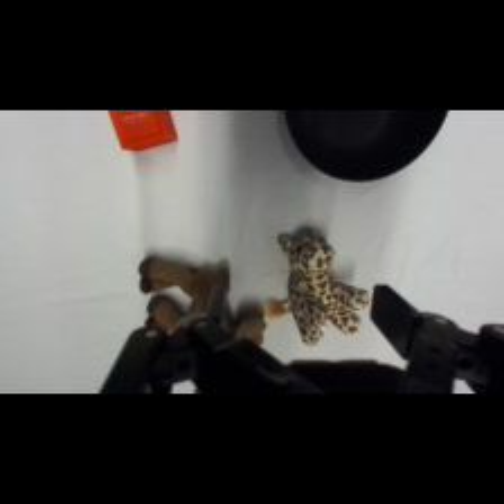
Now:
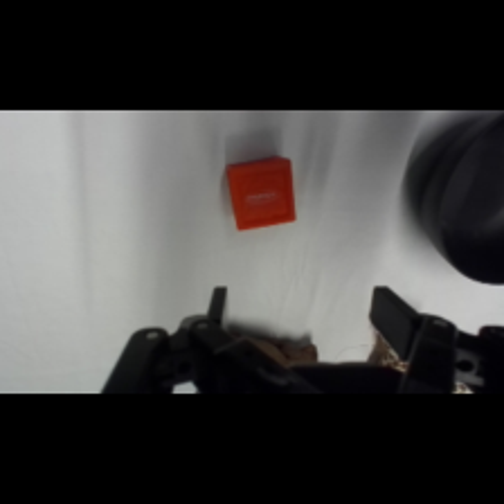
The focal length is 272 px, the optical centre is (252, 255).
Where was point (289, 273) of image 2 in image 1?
[195, 201]
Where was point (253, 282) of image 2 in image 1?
[165, 212]
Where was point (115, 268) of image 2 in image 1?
[49, 206]
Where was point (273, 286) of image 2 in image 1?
[183, 215]
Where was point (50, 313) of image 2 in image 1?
[3, 251]
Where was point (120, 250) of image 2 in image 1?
[50, 189]
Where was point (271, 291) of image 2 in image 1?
[182, 220]
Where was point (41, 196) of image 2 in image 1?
out of view
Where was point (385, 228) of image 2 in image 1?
[273, 152]
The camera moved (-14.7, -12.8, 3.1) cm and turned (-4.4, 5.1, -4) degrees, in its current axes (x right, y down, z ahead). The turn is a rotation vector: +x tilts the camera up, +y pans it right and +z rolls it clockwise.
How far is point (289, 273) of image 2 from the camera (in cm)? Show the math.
Same point in image 1: (195, 201)
Lens distortion: small
Corrected for the turn = (195, 201) rotated by (4.4, -5.1, 4) degrees = (173, 172)
Parallax in x = 173 − 289 = -116 px
Pixels from centre = 173 − 252 = -79 px
Depth = (focal length × move right − pixels from centre × move ahead) ÷ parallax = (272 × (-14.7) − (-79) × 3.1) ÷ (-116) = (-3998.4 − (-244.9)) ÷ (-116) = -3753.5 ÷ (-116) = 32.4 cm
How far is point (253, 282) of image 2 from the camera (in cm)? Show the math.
Same point in image 1: (165, 212)
Lens distortion: small
Corrected for the turn = (165, 212) rotated by (4.4, -5.1, 4) degrees = (140, 181)
Parallax in x = 140 − 253 = -113 px
Pixels from centre = 140 − 252 = -112 px
Depth = (focal length × move right − pixels from centre × move ahead) ÷ parallax = (272 × (-14.7) − (-112) × 3.1) ÷ (-113) = (-3998.4 − (-347.2)) ÷ (-113) = -3651.2 ÷ (-113) = 32.3 cm
